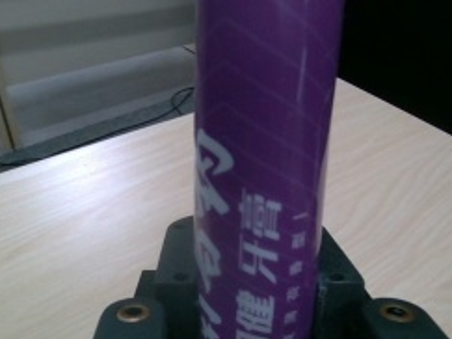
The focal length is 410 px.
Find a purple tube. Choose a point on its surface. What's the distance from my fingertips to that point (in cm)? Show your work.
Where the fingertips would meet: pixel (239, 250), depth ~ 11.4 cm
Purple tube: pixel (266, 41), depth ~ 5.8 cm
Forward = object depth - fingertip depth = 5.8 - 11.4 = -5.6 cm
Right of the fingertips ~ -0.1 cm
Down from the fingertips ~ -3.4 cm
Straight-line distance = sqrt(forward**2 + right**2 + down**2) = sqrt((-5.6)**2 + (-0.1)**2 + (-3.4)**2) = 6.6 cm
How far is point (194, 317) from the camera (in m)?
0.08
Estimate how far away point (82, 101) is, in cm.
157.9
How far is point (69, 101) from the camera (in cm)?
154.3
